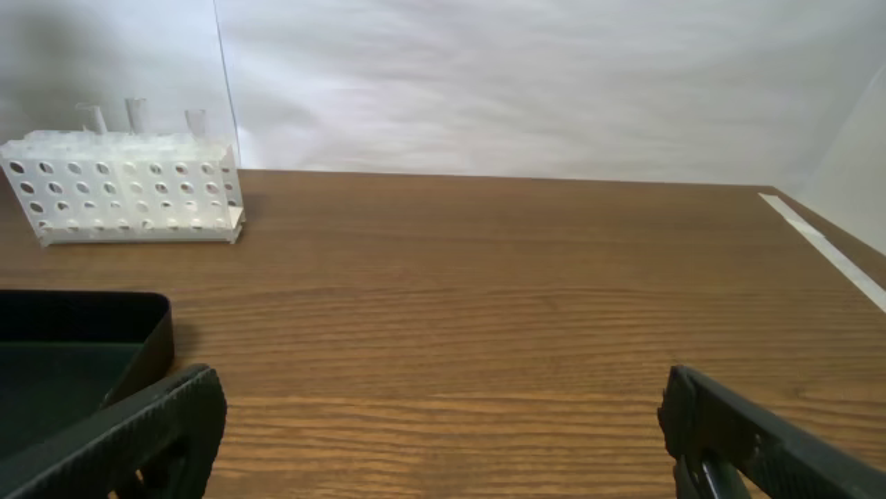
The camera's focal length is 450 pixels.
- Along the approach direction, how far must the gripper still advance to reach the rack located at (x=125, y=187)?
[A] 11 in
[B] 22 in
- [A] 11 in
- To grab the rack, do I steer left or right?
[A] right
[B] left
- [B] left
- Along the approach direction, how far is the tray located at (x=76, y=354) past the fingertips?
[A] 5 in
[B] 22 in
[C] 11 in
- [A] 5 in
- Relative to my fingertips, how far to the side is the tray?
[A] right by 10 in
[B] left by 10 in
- [B] left by 10 in
